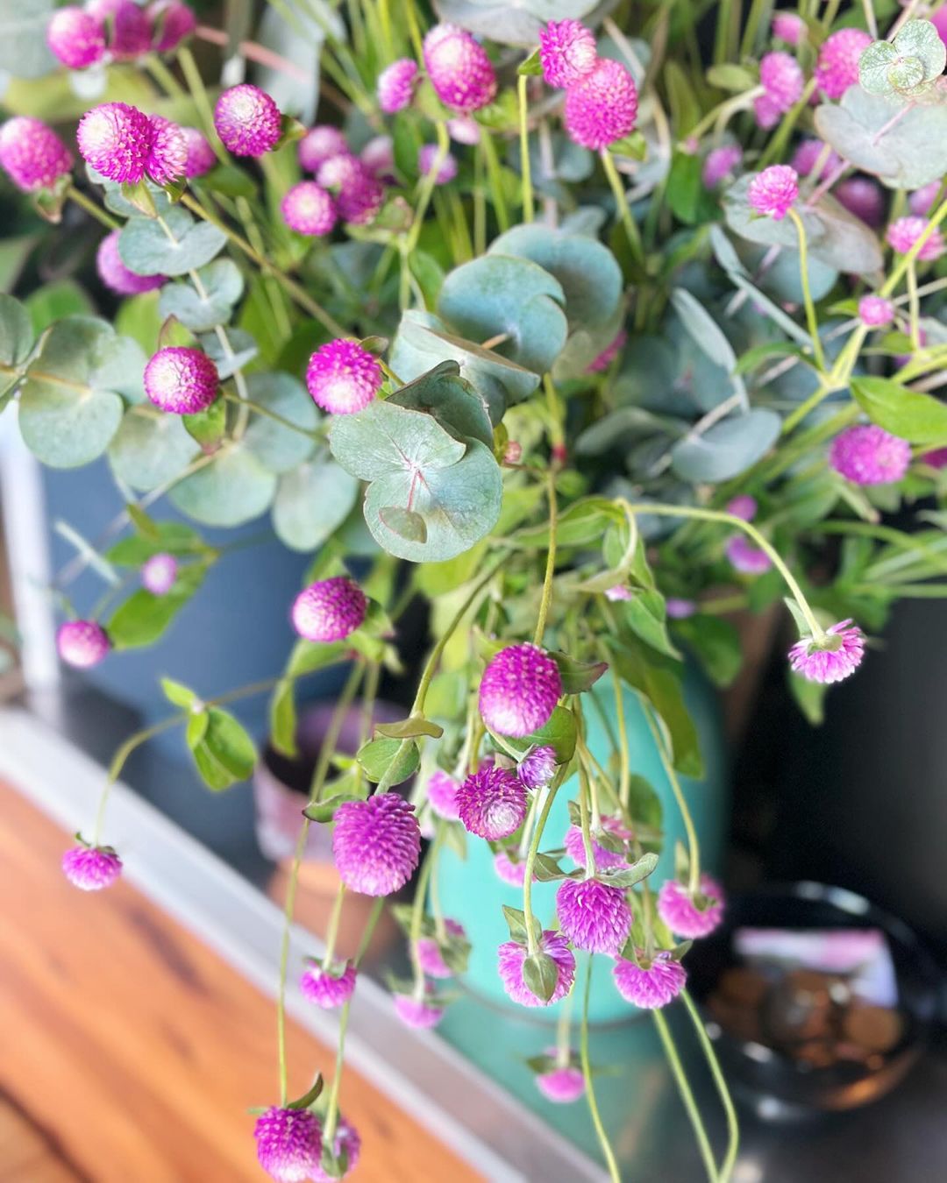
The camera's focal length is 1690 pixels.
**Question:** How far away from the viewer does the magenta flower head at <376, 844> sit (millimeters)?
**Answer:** It's 454 mm away.

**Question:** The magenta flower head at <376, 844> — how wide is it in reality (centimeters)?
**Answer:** My estimate is 2.4 cm.

